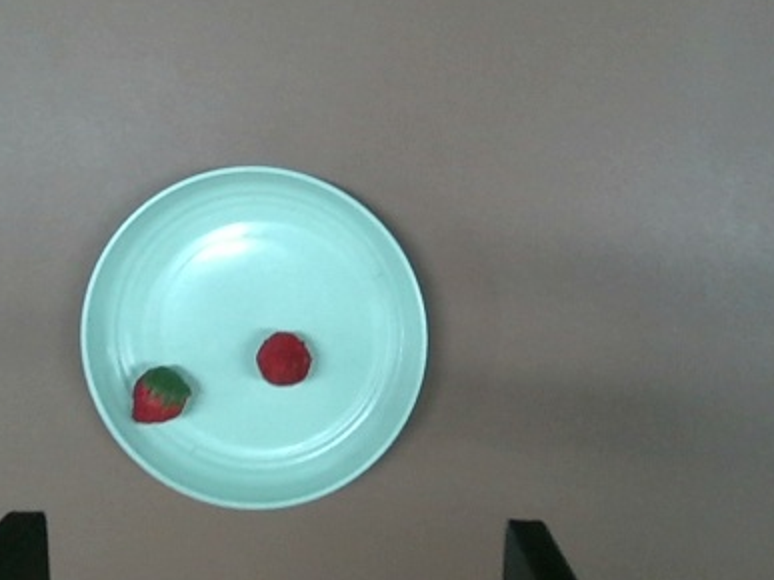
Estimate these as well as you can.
Which half of the photo, left or right, would you crop off to keep the part of the plate located at (243, 253)? -> right
Splitting the photo into two halves along a vertical line through the gripper, is the small red strawberry located at (163, 393) missing from the left or right part? -> right
Which side of the small red strawberry located at (163, 393), right or left from the camera's view, is nearer to the round red textured strawberry located at (283, 357) for a hand to reach in? -> right
